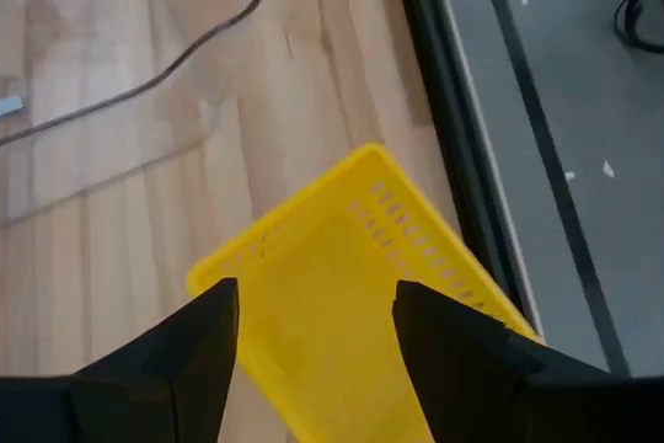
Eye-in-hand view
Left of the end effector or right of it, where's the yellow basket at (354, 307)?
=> right
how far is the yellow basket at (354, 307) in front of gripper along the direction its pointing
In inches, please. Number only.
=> 4.0
